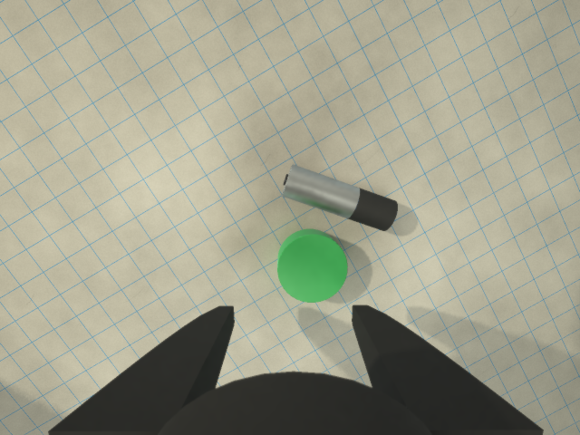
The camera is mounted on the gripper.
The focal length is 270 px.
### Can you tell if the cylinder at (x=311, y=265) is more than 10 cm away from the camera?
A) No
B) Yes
B

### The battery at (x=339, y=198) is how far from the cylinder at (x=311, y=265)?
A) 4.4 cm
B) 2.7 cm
A

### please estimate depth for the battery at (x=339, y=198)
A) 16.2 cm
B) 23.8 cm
A

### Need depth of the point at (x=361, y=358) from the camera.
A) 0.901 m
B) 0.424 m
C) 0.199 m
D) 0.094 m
C

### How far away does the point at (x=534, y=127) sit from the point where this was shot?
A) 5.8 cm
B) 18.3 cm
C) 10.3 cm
B

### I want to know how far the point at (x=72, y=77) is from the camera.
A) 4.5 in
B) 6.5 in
B

